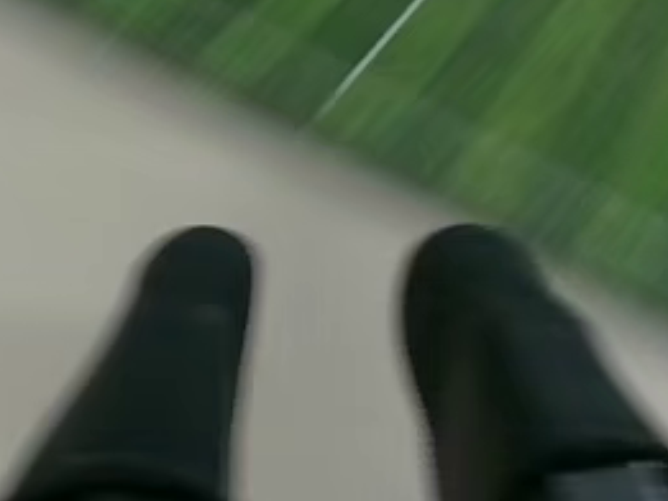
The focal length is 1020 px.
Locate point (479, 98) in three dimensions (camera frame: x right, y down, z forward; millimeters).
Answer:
(26, -28, 184)

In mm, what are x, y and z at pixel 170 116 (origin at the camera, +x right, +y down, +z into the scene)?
(-27, -23, 167)

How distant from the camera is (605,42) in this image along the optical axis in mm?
202

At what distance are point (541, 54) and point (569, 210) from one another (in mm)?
40

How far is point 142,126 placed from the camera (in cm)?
16.5

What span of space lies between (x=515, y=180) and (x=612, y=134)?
0.03 metres

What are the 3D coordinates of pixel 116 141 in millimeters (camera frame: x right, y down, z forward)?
(-35, -18, 162)

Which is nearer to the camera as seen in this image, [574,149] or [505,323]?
[505,323]

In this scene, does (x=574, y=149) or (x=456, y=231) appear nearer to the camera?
(x=456, y=231)

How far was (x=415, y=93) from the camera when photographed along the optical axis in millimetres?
182

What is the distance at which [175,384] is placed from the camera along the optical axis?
7.0 cm

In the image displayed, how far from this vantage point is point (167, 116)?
0.17 metres

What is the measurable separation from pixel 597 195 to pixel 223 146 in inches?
2.49

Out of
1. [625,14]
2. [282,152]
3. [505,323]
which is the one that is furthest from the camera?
[625,14]

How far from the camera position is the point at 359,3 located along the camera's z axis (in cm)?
19.5

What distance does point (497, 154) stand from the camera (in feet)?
0.58

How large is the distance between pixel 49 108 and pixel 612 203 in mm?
95

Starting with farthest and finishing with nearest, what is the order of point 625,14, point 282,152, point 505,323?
point 625,14, point 282,152, point 505,323

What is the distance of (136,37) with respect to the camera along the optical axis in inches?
6.97

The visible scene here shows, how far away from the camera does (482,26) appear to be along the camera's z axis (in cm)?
19.8

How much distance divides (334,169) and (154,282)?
8.5 centimetres

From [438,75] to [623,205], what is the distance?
0.04 meters
